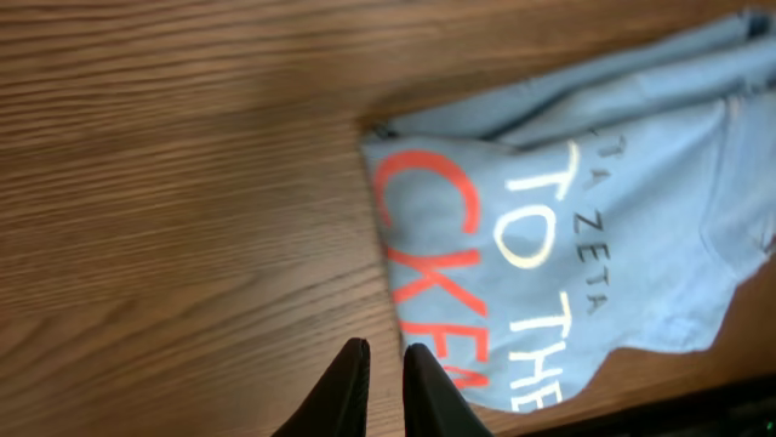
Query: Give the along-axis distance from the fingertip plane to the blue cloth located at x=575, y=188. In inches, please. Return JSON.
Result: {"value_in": 4.1}
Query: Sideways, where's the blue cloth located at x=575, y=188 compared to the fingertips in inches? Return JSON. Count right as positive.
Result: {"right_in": 3.5}
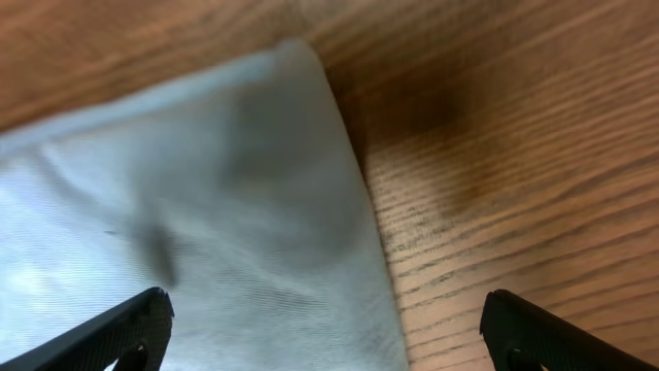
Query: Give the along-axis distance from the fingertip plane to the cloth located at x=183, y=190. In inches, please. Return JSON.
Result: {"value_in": 1.3}
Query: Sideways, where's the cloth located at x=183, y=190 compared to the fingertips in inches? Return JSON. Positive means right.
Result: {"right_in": -2.0}
